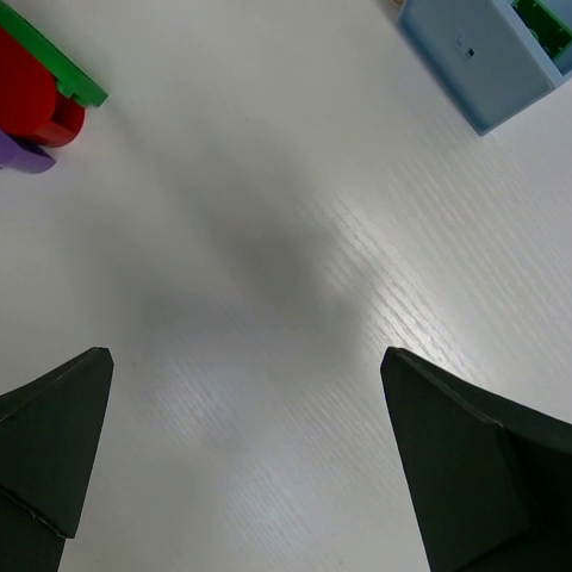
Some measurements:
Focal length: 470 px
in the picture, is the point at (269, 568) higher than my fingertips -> No
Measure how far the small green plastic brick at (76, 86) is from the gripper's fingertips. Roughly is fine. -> Around 17 cm
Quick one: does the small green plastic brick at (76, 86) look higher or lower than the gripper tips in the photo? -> Higher
